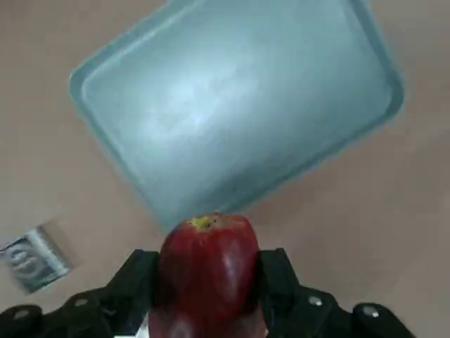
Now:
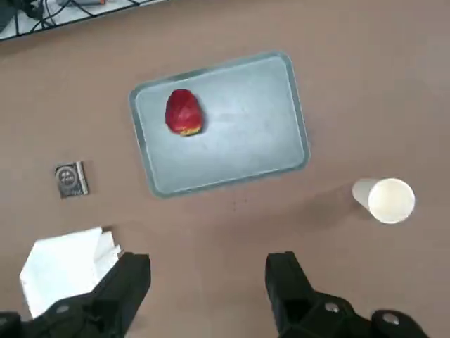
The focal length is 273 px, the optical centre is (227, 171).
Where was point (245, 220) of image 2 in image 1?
[326, 224]
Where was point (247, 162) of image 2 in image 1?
[303, 134]
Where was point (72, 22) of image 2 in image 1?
out of view
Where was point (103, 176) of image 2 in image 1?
[82, 236]
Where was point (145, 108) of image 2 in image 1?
[106, 105]
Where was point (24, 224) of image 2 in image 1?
out of view
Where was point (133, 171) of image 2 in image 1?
[127, 212]
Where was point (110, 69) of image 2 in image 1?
[20, 59]
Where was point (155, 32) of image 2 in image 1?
out of view
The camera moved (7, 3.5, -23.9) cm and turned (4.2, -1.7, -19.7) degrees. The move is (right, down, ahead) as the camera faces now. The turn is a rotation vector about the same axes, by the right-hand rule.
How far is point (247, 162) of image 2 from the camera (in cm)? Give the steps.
Same point in image 1: (303, 134)
Lens distortion: small
Corrected for the turn = (303, 134) rotated by (-4.2, 1.7, 19.7) degrees = (316, 183)
Shift in x = 316 - 247 = 69 px
Pixels from centre = 316 - 227 = 89 px
Depth = (focal length * move right - pixels from centre * move ahead) / shift = (273 * 7 - 89 * (-23.9)) / 69 = (1911 - (-2127.1)) / 69 = 4038.1 / 69 = 58.5 cm
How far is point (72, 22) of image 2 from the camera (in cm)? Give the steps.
Same point in image 1: out of view, so can't triangulate
Estimated depth ≈ 58.4 cm
